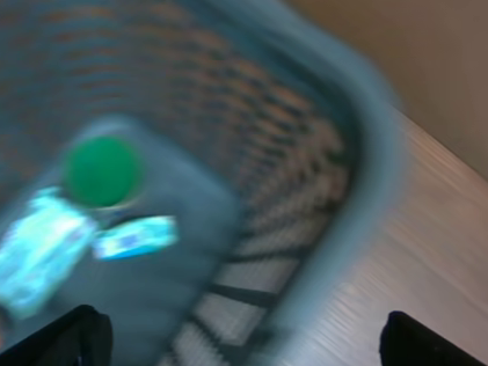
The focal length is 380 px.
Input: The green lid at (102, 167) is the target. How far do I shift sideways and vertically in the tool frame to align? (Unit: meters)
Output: Move the gripper 0.131 m left and 0.060 m down.
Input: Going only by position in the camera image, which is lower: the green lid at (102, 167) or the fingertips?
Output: In the camera image, the fingertips appear lower than the green lid at (102, 167).
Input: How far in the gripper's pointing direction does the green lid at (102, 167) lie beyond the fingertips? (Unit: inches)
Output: About 10.2 in along the axis.
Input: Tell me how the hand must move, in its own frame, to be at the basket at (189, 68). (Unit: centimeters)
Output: Measured from the fingertips in the gripper's frame, the basket at (189, 68) lies 4.3 cm left, 3.0 cm up and 25.3 cm forward.
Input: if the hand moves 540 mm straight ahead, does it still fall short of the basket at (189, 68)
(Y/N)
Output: N
